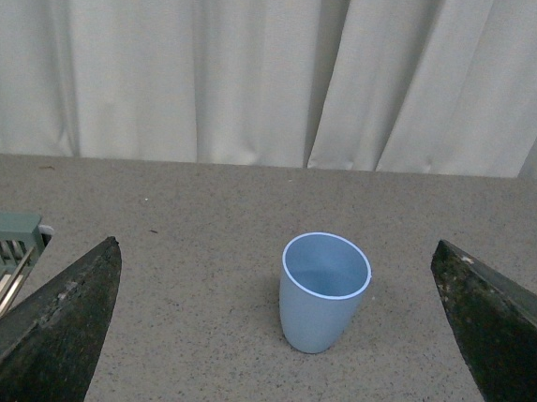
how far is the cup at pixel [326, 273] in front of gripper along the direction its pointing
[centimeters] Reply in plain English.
Along the tool axis, the cup at pixel [326, 273] sits beyond the tool tip by 20.6 cm.
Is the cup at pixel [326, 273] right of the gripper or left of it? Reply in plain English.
Horizontally, the cup at pixel [326, 273] is offset from the gripper to the right.
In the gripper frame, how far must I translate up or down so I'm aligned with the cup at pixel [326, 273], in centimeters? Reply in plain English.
To bring the jaws onto the cup at pixel [326, 273] vertically in the wrist view, the gripper should travel 20.4 cm down.
